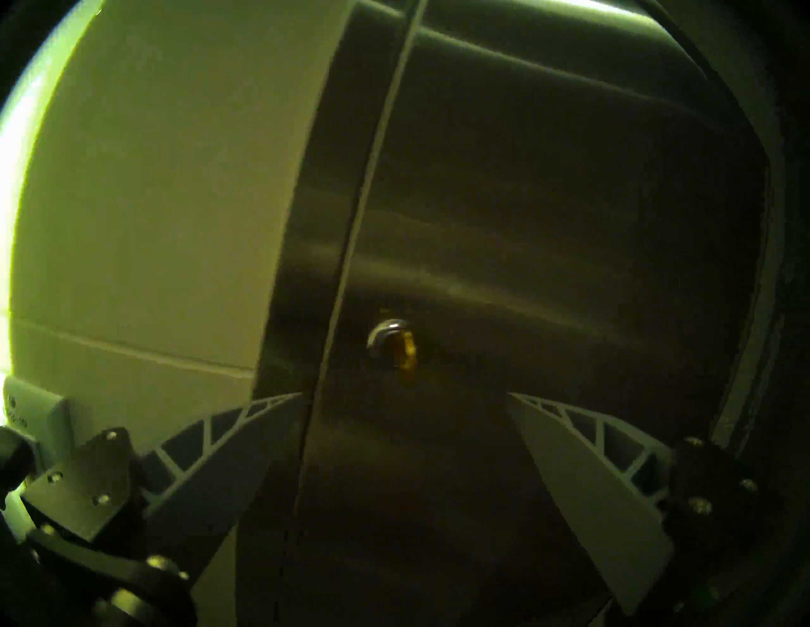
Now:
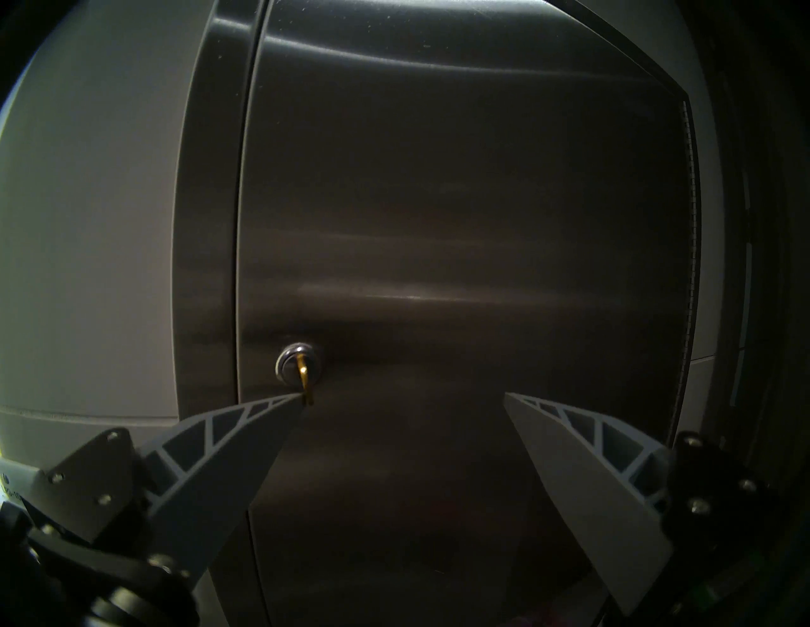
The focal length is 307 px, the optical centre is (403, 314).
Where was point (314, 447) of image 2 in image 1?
[380, 429]
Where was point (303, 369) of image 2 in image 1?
[393, 352]
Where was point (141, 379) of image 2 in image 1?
[222, 328]
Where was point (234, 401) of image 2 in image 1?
[317, 369]
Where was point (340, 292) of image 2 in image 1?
[445, 282]
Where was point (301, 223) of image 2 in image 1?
[424, 203]
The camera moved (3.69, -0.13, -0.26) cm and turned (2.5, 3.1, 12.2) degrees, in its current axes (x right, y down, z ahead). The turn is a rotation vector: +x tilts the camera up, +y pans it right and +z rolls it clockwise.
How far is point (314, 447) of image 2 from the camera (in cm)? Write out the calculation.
Match in image 1: (380, 429)
Lens distortion: small
Corrected for the turn = (380, 429) rotated by (-2.5, -3.1, -12.2) degrees = (390, 449)
Parallax in x = 390 - 314 = 76 px
Pixels from centre = 390 - 403 = -13 px
Depth = (focal length * move right - pixels from centre * move ahead) / parallax = (307 * 3.69 - (-13) * (-0.26)) / 76 = (1132.83 - 3.38) / 76 = 1129.45 / 76 = 14.9 cm
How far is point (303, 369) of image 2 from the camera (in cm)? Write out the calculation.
Match in image 1: (393, 352)
Lens distortion: small
Corrected for the turn = (393, 352) rotated by (-2.5, -3.1, -12.2) degrees = (386, 369)
Parallax in x = 386 - 303 = 83 px
Pixels from centre = 386 - 403 = -17 px
Depth = (focal length * move right - pixels from centre * move ahead) / parallax = (307 * 3.69 - (-17) * (-0.26)) / 83 = (1132.83 - 4.42) / 83 = 1128.41 / 83 = 13.6 cm
